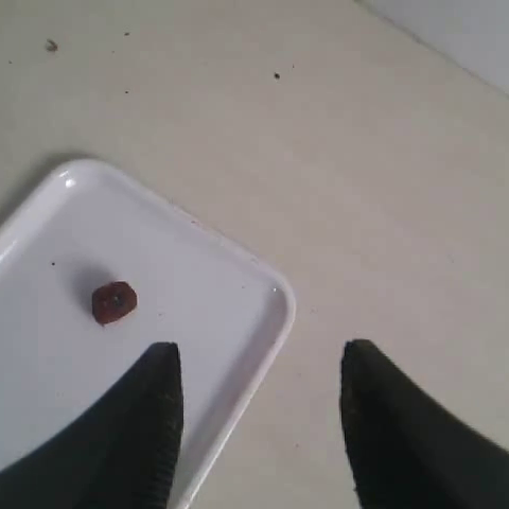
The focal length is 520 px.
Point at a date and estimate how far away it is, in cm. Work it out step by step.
Location: (113, 301)
Edge pixels: (92, 312), (134, 291)
Span in the image = √((134 − 92)² + (312 − 291)²) = 47 px
Physical span ≈ 2.8 cm
Distance from the camera = focal length × physical span ÷ span in the image = 520 × 2.8 ÷ 47 = 31.0 cm
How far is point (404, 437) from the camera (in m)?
0.078
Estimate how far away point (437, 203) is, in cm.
40.5
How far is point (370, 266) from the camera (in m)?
0.378
